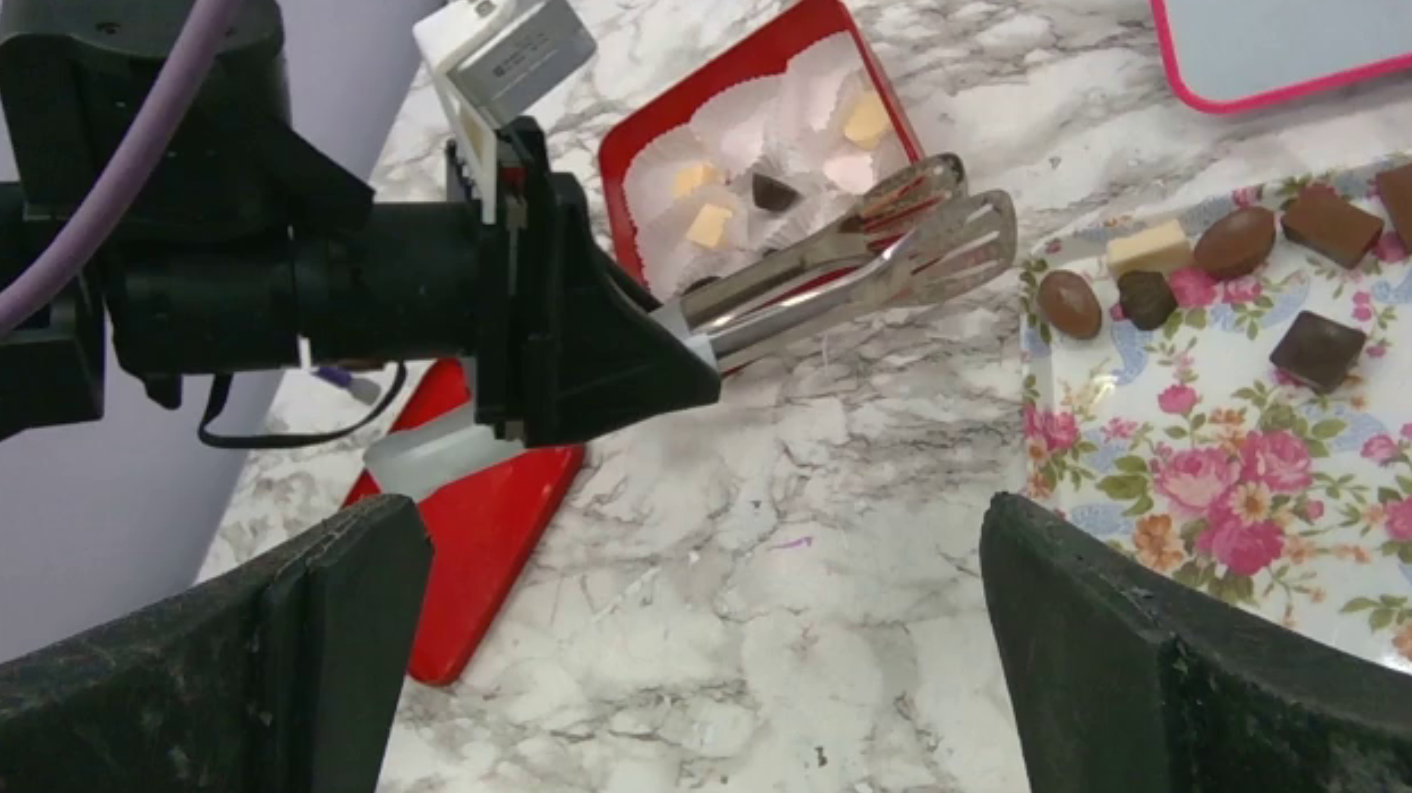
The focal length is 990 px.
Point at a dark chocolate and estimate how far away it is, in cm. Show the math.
Location: (1324, 225)
Edge pixels: (1295, 204), (1368, 250)
Apparent size = sqrt((1368 - 1295)^2 + (250 - 204)^2) = 86 px
Physical size ≈ 3.5 cm
Depth = focal length * physical size / apparent size = 990 * 3.5 / 86 = 40.3 cm
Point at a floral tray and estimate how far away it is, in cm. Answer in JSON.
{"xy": [1338, 508], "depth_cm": 38.4}
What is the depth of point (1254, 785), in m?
0.072
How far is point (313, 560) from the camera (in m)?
0.112
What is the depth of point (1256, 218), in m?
0.432
